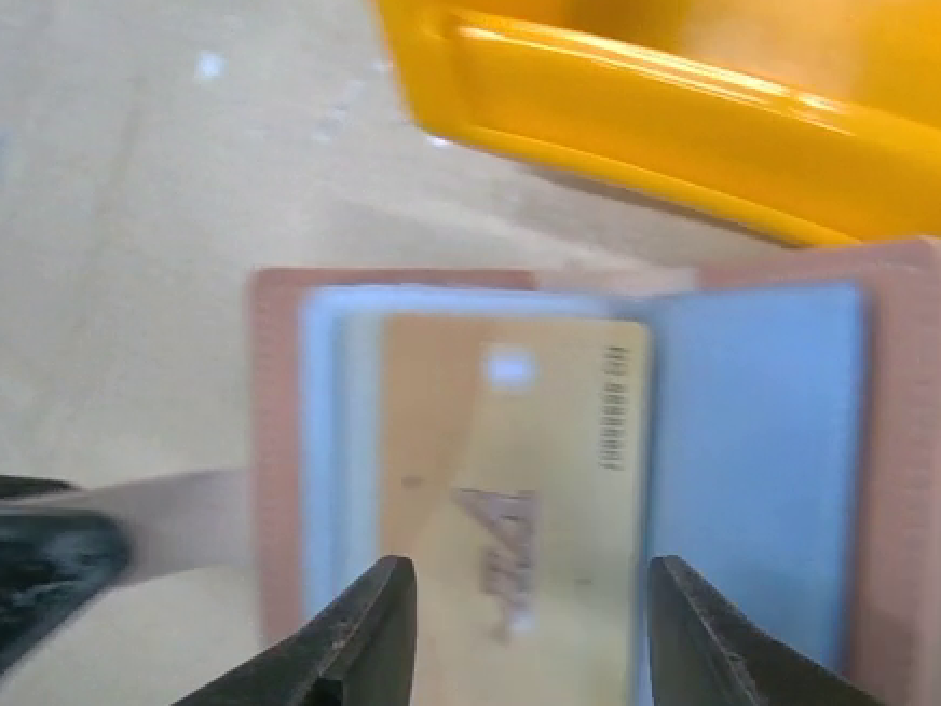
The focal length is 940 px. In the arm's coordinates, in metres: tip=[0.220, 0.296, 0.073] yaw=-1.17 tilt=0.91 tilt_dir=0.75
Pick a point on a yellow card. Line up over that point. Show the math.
Yellow card: at (512, 419)
Going straight down, the gripper lands at: (602, 550)
Gap right in the image ≈ -0.015 m
Gap up in the image ≈ 0.025 m
Image right, in the arm's axes = (cos(yaw), sin(yaw)) = (cos(-1.17), sin(-1.17)) = (0.390, -0.921)
Image up, in the arm's axes = (-sin(yaw), cos(yaw)) = (0.921, 0.390)
Move = gap right × image right + gap up × image up = -0.015 × (0.390, -0.921) + 0.025 × (0.921, 0.390) = (0.017, 0.024) m
Target = tip + move = (0.220, 0.296) + (0.017, 0.024) = (0.237, 0.320) m
Distance to move = √(0.017² + 0.024²) = 0.029 m
Already lined up (within 0.02 m)? 0.029 ≥ 0.02, so no
